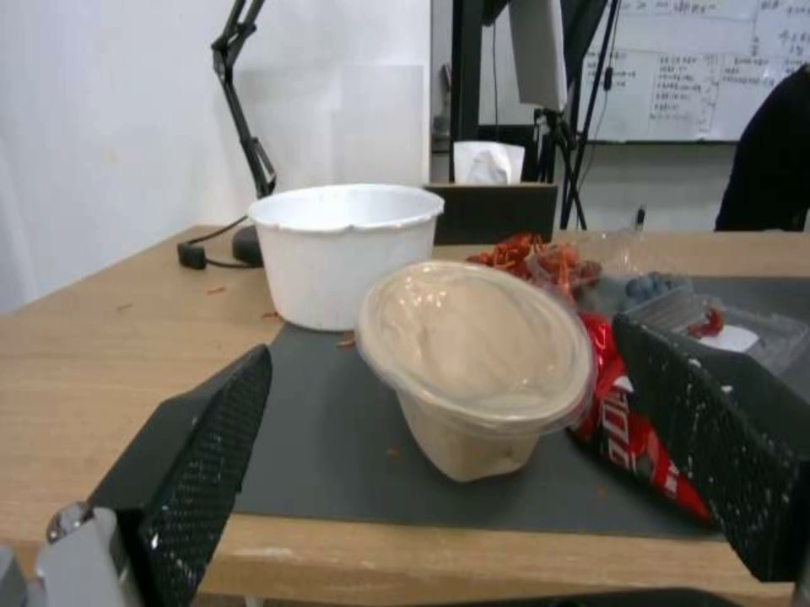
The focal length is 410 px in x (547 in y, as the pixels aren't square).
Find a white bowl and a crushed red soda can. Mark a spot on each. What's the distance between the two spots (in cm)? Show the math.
White bowl: pixel (330, 239), depth ≈ 38.6 cm
Crushed red soda can: pixel (612, 428), depth ≈ 25.4 cm
Offset across the image ≈ 22.4 cm
Depth offset = 38.6 - 25.4 = 13.2 cm
Distance = √(offset across the image² + depth offset²) = √(22.4² + 13.2²) = 26.0 cm
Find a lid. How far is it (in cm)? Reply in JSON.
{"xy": [482, 344], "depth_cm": 29.9}
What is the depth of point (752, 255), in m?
0.649
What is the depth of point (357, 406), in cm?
32.4
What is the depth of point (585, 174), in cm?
269.0
